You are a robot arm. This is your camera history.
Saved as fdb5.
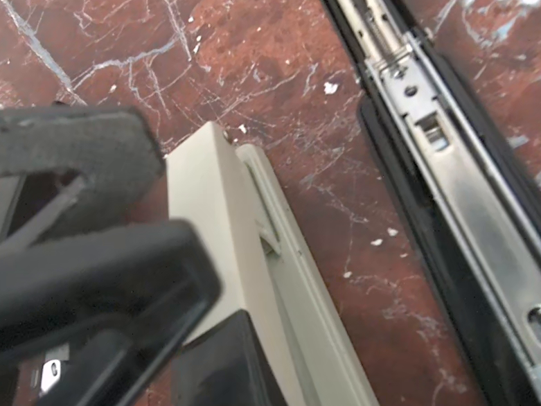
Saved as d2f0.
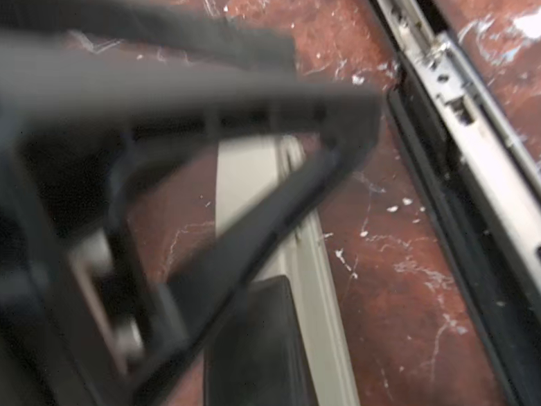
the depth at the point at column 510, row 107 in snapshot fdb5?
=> 0.155m
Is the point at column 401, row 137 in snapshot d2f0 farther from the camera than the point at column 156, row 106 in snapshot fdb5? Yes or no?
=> no
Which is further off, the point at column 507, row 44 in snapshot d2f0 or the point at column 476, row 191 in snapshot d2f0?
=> the point at column 507, row 44 in snapshot d2f0
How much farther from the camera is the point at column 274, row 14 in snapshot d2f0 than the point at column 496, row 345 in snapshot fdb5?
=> 0.137m
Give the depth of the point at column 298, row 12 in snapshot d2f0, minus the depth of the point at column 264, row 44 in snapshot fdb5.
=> 0.037m
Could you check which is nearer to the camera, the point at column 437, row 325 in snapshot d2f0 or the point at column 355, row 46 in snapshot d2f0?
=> the point at column 437, row 325 in snapshot d2f0
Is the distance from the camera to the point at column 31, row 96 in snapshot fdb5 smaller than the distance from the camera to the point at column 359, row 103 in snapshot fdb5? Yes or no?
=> no
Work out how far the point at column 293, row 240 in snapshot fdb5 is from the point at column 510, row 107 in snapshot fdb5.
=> 0.083m
